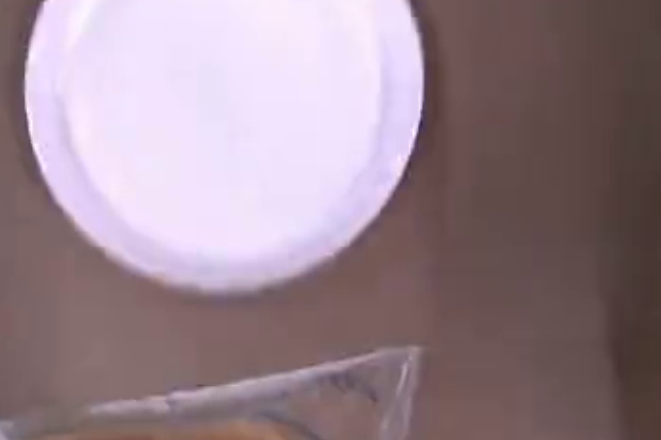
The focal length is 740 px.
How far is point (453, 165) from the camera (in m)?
0.349
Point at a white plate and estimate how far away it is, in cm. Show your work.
Position in the image: (226, 66)
Edge pixels: (25, 87), (423, 87)
Apparent size = 423 − 25 = 398 px
Actual size ≈ 18.6 cm
Distance = focal length × actual size ÷ apparent size = 740 × 18.6 ÷ 398 = 34.6 cm
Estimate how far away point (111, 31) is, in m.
0.357
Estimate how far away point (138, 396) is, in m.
0.365
